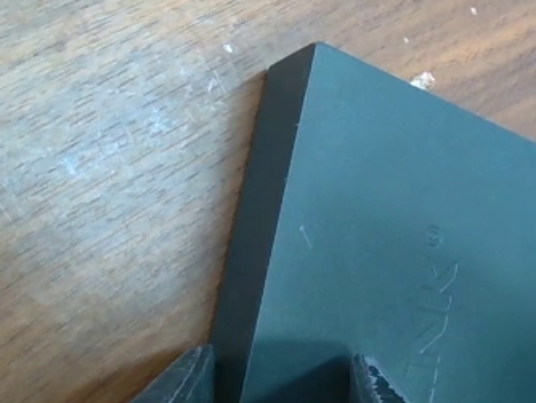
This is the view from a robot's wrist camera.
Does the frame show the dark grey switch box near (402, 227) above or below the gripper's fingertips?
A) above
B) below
A) above
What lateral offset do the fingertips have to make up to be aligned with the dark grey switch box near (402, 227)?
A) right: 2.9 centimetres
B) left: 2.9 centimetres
A) right: 2.9 centimetres
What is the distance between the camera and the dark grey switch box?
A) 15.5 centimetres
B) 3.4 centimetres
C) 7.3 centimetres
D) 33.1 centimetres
A) 15.5 centimetres
